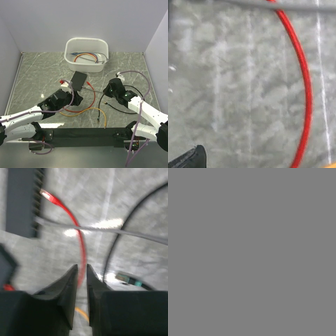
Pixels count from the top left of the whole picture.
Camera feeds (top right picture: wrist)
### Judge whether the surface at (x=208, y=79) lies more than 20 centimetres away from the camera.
Yes.

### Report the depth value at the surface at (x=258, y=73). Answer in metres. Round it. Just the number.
0.30

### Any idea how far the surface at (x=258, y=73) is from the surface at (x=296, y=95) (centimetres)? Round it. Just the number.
4

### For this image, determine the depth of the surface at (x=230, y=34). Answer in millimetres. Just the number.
298

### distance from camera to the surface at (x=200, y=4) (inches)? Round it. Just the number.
12

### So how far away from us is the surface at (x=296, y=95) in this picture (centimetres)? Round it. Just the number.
31

